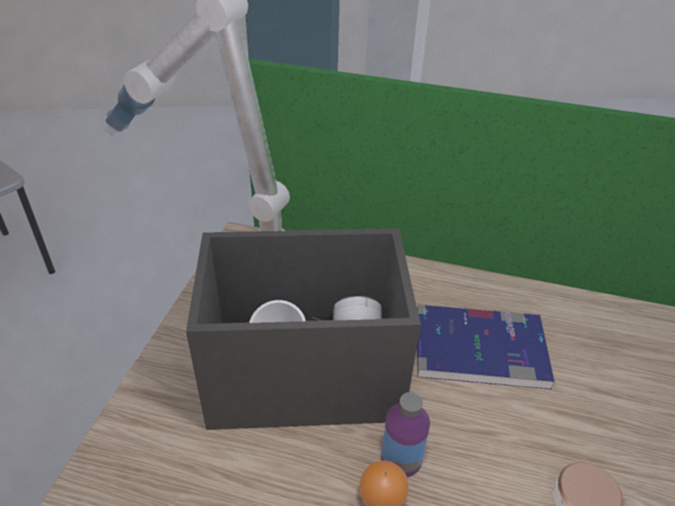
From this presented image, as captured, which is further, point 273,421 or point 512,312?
point 512,312

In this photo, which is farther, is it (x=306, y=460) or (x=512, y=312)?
(x=512, y=312)

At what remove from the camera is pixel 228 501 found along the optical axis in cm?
82.6

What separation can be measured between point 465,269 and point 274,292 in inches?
16.21

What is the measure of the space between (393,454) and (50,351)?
178.0cm

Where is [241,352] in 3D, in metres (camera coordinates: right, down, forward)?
(-0.126, 0.132, 0.798)

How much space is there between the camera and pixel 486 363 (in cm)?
99.3

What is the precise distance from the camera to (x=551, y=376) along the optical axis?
975mm

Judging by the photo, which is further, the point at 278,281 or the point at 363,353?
the point at 278,281

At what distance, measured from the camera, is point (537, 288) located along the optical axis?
116.0 centimetres

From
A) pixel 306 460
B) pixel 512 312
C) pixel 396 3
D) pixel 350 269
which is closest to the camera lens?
pixel 306 460

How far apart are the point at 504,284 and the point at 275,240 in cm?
49.0

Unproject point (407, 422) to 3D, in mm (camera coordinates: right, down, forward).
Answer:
(91, 222, 792)

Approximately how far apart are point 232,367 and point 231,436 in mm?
147

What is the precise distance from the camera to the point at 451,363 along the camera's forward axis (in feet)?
3.252

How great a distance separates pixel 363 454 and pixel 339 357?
0.170 metres

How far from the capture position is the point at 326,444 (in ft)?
2.937

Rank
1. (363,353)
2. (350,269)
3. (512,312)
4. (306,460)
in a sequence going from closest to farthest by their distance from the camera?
(363,353)
(306,460)
(350,269)
(512,312)

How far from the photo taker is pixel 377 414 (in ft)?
2.985

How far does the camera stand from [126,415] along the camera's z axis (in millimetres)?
925

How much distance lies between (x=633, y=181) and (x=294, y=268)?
68.8 centimetres

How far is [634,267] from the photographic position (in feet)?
4.215

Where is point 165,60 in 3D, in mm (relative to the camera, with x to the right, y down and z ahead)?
(-272, -305, 959)
